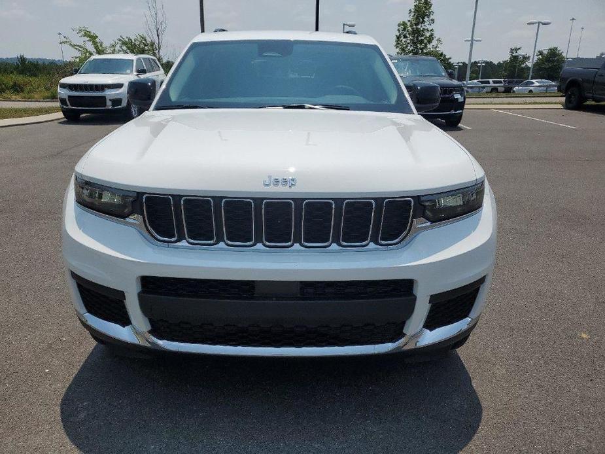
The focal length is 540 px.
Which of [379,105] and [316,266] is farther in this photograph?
[379,105]

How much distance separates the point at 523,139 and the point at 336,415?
36.5 feet

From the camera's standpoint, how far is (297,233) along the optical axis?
7.00ft

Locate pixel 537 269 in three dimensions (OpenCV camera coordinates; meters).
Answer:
(1.86, 0.34, 4.30)

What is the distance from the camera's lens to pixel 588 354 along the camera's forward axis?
9.92 feet

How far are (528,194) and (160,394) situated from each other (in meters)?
5.76

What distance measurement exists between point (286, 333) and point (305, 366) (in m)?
0.67

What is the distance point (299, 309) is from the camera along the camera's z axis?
2086 mm

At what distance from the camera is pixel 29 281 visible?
153 inches

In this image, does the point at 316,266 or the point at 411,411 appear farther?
the point at 411,411

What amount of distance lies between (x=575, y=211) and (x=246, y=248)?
5228mm

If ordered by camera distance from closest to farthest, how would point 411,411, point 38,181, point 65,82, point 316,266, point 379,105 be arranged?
point 316,266, point 411,411, point 379,105, point 38,181, point 65,82

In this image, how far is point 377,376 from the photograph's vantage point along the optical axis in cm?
274

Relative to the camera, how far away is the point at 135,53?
26.4 m

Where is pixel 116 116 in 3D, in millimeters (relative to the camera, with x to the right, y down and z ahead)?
(-5574, -3315, 16234)

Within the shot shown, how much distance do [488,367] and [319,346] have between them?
1.16 meters

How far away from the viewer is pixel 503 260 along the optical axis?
449 cm

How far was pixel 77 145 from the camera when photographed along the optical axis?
10.5 m

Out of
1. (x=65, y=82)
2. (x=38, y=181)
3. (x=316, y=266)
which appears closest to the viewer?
(x=316, y=266)

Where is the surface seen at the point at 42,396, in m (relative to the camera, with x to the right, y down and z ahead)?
(-1.23, 0.80, 2.56)

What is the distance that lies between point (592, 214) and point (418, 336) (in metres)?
4.73

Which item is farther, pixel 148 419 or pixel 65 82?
pixel 65 82

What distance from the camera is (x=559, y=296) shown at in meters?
3.81
